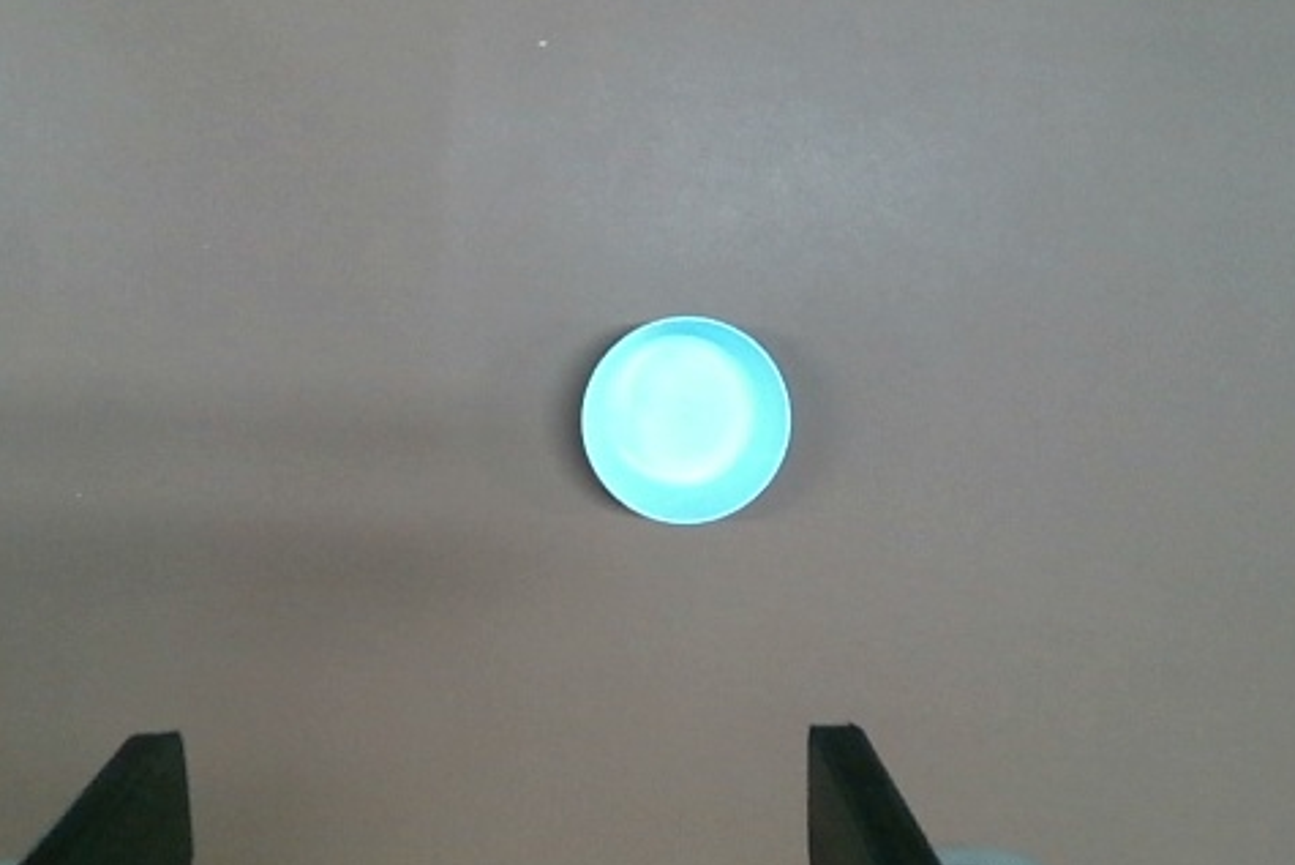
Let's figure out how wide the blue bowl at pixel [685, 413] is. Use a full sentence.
Width-wise, the blue bowl at pixel [685, 413] comes in at 12.2 cm.
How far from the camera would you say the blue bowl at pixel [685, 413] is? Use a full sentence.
The estimated depth of the blue bowl at pixel [685, 413] from the camera is 64.4 cm.
